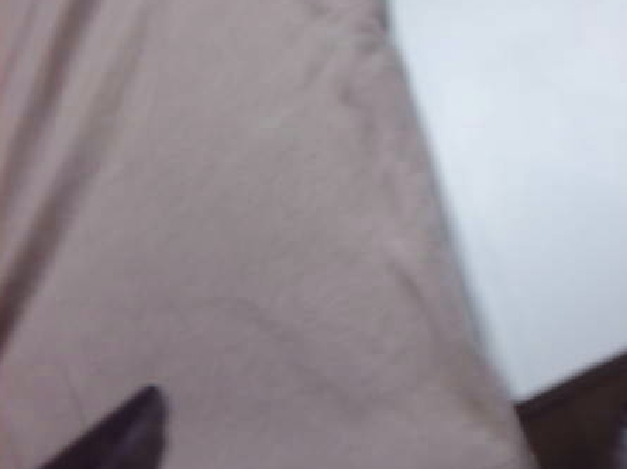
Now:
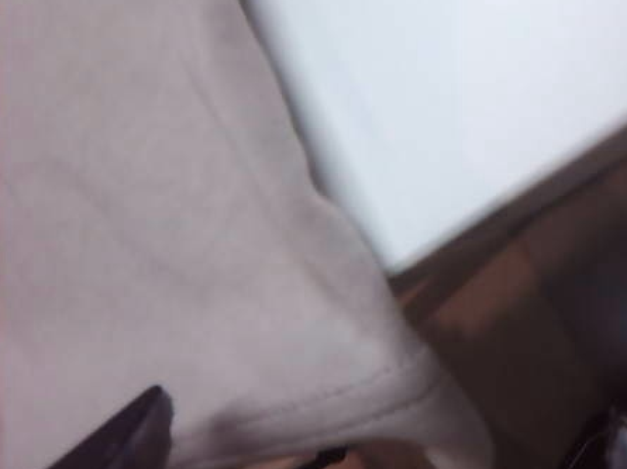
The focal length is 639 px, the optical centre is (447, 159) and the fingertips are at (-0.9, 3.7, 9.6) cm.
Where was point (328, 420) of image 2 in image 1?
out of view
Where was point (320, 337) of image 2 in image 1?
[461, 440]
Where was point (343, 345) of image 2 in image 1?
[480, 445]
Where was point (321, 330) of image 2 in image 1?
[463, 435]
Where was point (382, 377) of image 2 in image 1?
[509, 465]
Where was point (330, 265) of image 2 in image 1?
[482, 391]
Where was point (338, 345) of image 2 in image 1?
[476, 445]
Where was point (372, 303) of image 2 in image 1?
[508, 418]
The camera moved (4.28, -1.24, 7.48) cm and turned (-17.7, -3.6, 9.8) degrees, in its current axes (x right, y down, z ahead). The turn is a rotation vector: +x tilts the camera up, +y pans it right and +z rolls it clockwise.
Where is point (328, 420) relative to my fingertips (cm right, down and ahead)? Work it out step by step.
Match in image 1: out of view, so can't triangulate
Depth ≈ 9.9 cm
Right of the camera = (x − centre x) × depth ÷ focal length = (328 − 447) × 9.9 ÷ 639 = -1.8 cm
Down from the camera = (y − centre y) × depth ÷ focal length = (420 − 159) × 9.9 ÷ 639 = 4.0 cm
From the fingertips = (right, down, depth) − fingertips = (-1.8, 4.0, 9.9) − (-0.9, 3.7, 9.6) = (-0.9, 0.3, 0.3) cm
Between the fingers? yes
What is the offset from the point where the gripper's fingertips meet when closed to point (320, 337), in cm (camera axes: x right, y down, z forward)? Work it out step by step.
Match in image 1: (461, 440)
Lens distortion: small
Without the rotation = (461, 440) rotated by (17.7, 3.6, -9.8) degrees = (527, 219)
Disparity in x = 527 − 320 = 207 px
Pixels from centre = 527 − 447 = 80 px
Depth = (focal length × move right − pixels from centre × move ahead) ÷ disparity = (639 × 4.28 − 80 × 7.48) ÷ 207 = (2734.92 − 598.4) ÷ 207 = 2136.52 ÷ 207 = 10.3 cm
Right of the camera = (x − centre x) × depth ÷ focal length = (320 − 447) × 10.3 ÷ 639 = -2.0 cm
Down from the camera = (y − centre y) × depth ÷ focal length = (337 − 159) × 10.3 ÷ 639 = 2.9 cm
From the fingertips = (right, down, depth) − fingertips = (-2.0, 2.9, 10.3) − (-0.9, 3.7, 9.6) = (-1.1, -0.8, 0.7) cm
Between the fingers? maybe
